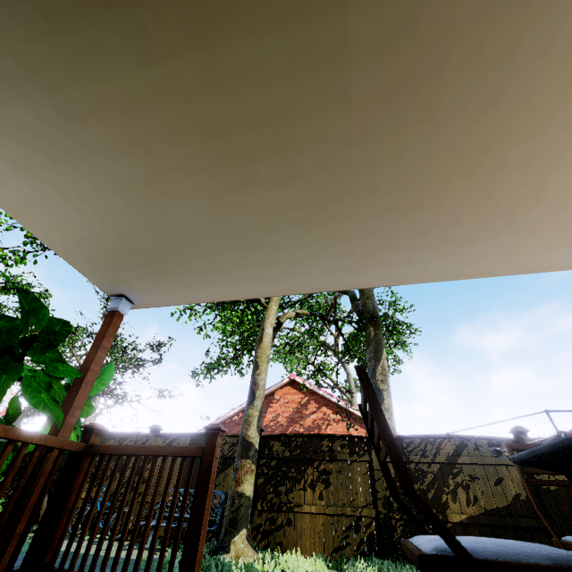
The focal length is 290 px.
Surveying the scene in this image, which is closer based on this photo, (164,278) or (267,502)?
(164,278)

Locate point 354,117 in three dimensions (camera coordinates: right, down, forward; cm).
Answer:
(42, -104, 177)

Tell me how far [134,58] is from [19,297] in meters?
2.00

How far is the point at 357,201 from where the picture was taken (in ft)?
7.39

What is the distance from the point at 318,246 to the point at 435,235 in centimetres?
102

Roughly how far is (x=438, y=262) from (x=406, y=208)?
0.80 metres

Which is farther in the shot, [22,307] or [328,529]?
[328,529]

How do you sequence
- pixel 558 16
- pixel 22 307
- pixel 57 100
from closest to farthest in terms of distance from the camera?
pixel 558 16
pixel 57 100
pixel 22 307

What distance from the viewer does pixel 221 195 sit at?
89.3 inches

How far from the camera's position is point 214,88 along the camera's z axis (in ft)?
5.51

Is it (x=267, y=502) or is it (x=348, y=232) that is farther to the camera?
(x=267, y=502)

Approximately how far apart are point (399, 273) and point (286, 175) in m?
1.58

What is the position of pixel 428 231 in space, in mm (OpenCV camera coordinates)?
(1229, -466, 2465)

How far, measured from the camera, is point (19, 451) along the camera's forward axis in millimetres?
1945

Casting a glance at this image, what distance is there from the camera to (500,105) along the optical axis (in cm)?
168

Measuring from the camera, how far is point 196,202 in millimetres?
2334

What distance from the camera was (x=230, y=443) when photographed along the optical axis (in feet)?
25.0

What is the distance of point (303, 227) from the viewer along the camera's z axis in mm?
2492

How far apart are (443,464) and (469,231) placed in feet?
20.6

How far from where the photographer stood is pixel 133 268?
3.06 metres

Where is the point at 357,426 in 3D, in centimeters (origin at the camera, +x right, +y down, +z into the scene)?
(371, 726, 1476)

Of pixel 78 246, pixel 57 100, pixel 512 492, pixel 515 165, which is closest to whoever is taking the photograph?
pixel 57 100

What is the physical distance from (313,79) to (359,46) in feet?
0.90
